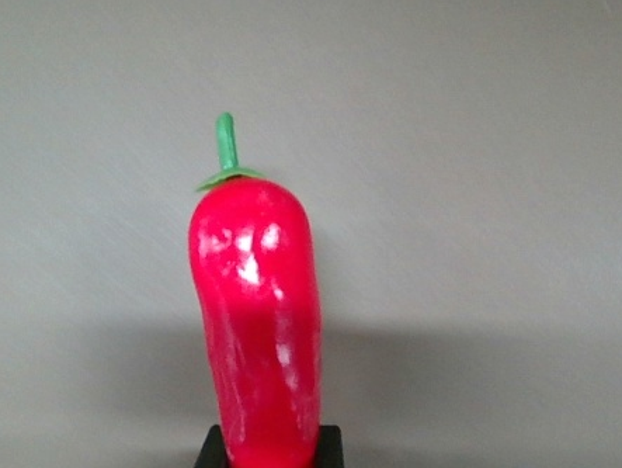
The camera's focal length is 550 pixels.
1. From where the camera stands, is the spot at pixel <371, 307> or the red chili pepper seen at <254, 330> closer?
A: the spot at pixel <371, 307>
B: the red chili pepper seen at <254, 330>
B
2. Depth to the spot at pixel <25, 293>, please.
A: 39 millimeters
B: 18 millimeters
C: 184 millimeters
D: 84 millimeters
C
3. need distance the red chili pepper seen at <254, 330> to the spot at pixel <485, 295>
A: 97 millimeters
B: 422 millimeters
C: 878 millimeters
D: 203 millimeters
A
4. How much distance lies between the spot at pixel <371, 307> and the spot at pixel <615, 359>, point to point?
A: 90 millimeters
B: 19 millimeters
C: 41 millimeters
A
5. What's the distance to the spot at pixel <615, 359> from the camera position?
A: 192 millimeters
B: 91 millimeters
A
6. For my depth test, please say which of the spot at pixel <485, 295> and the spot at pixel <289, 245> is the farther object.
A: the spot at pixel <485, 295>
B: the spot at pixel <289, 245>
A
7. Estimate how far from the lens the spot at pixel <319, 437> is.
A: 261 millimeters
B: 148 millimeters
B
